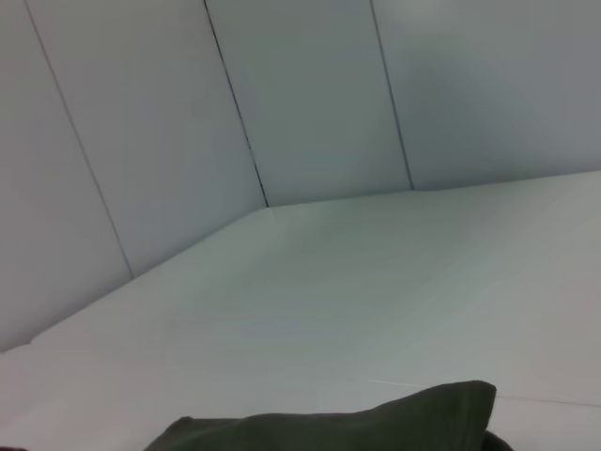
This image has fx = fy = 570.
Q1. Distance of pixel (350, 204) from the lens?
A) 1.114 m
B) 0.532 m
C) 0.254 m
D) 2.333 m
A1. A) 1.114 m

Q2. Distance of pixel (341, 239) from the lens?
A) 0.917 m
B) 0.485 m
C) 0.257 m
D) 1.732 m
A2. A) 0.917 m

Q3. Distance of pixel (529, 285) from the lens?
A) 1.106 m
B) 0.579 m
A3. B) 0.579 m

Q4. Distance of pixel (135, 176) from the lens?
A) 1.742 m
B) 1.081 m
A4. B) 1.081 m

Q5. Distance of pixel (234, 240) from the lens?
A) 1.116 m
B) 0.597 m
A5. A) 1.116 m

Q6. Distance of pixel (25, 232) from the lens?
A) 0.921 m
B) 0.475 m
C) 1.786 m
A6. A) 0.921 m

